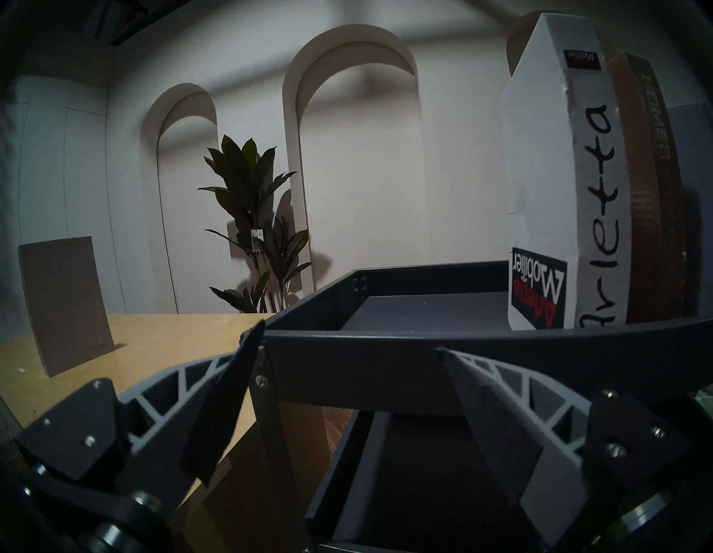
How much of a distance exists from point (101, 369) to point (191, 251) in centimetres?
183.1

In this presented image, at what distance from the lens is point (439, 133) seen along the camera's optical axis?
1.365 meters

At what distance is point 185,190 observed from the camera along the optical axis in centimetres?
199.0

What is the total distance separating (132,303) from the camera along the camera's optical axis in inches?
81.72

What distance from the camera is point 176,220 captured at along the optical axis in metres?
2.052

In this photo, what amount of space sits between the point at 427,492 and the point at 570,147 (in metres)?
0.443

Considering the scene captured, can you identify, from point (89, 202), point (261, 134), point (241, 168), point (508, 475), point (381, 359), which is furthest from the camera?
point (89, 202)

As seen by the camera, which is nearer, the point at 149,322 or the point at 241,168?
the point at 149,322

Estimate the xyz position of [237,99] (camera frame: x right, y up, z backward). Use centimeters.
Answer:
(-73.9, 114.1, -157.9)

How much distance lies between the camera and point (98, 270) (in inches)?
73.60

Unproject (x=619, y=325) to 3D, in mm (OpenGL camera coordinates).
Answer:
(174, -31, -147)

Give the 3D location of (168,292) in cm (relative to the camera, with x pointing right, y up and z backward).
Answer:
(-152.7, -12.0, -212.2)

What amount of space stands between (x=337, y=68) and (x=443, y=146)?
89.7 centimetres

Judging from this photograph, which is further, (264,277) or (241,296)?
(241,296)

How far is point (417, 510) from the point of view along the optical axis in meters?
0.323

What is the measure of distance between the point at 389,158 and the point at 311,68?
815 millimetres

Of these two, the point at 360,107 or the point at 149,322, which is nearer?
the point at 149,322

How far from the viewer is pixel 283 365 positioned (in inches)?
8.00

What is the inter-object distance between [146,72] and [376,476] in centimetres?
287.6

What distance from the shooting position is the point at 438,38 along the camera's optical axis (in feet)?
4.159

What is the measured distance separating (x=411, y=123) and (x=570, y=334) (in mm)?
1726

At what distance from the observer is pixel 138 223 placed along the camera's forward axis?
191.7cm

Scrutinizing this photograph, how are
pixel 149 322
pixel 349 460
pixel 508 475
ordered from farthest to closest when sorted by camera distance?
1. pixel 149 322
2. pixel 349 460
3. pixel 508 475
